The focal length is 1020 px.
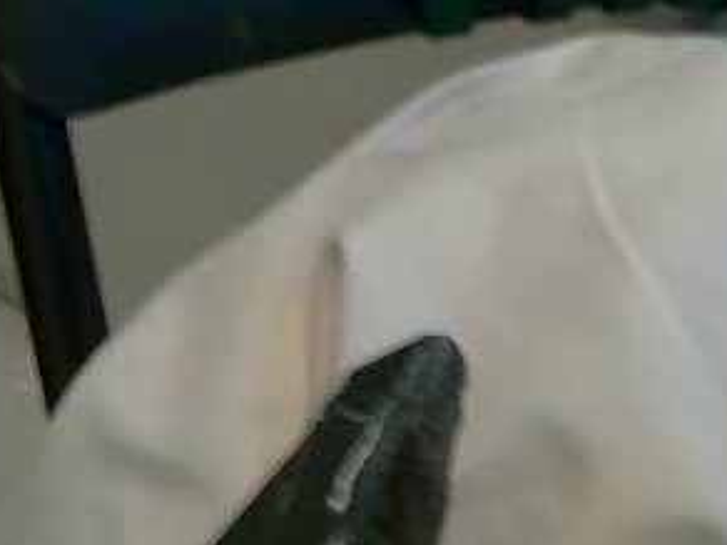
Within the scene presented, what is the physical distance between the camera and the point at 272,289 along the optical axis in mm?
266

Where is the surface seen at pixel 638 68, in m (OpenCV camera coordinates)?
(0.071, -0.052, 0.249)

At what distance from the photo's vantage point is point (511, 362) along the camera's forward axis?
192 millimetres

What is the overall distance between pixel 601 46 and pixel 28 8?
0.517 feet

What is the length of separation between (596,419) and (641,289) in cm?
2.6

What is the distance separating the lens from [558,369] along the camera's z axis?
7.25 inches

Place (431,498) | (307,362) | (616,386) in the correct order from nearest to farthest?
(431,498), (616,386), (307,362)

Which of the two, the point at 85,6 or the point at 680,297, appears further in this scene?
the point at 85,6

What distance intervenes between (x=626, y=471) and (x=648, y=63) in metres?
0.12

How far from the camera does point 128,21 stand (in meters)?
0.29

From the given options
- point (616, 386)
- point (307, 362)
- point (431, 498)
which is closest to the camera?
point (431, 498)

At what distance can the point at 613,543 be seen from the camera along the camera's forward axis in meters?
0.17

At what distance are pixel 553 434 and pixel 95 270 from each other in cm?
17.8

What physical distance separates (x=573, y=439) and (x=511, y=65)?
5.35 inches

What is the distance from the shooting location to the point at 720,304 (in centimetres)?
17.5

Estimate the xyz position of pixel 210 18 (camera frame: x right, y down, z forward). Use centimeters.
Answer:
(-4.4, -7.4, 29.8)

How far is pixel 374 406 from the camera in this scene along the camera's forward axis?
9.5cm

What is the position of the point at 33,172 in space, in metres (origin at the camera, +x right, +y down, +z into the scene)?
(-0.092, -0.029, 0.301)

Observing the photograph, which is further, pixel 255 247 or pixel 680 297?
pixel 255 247

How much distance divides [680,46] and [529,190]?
0.08 metres

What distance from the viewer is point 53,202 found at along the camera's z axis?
11.96 inches

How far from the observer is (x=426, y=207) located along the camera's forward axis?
227mm
